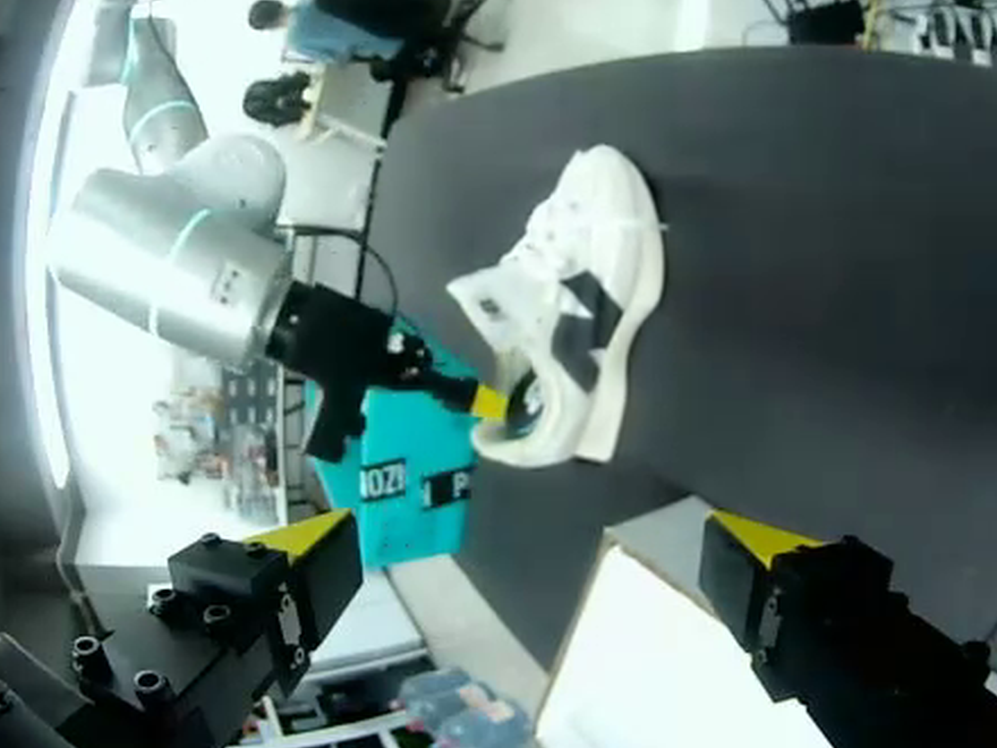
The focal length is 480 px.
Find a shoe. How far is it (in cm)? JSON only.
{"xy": [560, 309], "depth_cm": 37.8}
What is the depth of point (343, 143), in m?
2.890
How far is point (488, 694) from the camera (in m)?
1.975
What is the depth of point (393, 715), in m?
2.024
